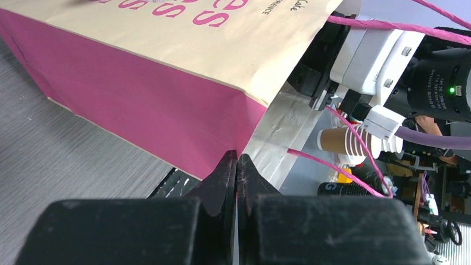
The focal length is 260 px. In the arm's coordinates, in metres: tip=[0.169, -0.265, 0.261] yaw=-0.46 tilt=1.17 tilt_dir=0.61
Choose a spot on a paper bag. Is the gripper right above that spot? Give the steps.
Paper bag: pixel (168, 69)
Going straight down, the gripper lands at: (86, 146)
Offset right in the picture: about -0.042 m (measured parallel to the ground, though from here the point appears right of the landing spot)
Offset up in the picture: about 0.042 m
Picture right, in the arm's axes = (cos(yaw), sin(yaw)) = (cos(-0.46), sin(-0.46)) = (0.896, -0.444)
Picture up, in the arm's axes = (-sin(yaw), cos(yaw)) = (0.444, 0.896)
Move = offset right * picture right + offset up * picture up = -0.042 * (0.896, -0.444) + 0.042 * (0.444, 0.896) = (-0.019, 0.056) m
New position = tip + move = (0.169, -0.265) + (-0.019, 0.056) = (0.150, -0.209) m
Length of the move = sqrt((-0.019)^2 + 0.056^2) = 0.059 m
Lined up (within 0.02 m)? 0.059 >= 0.02, so no
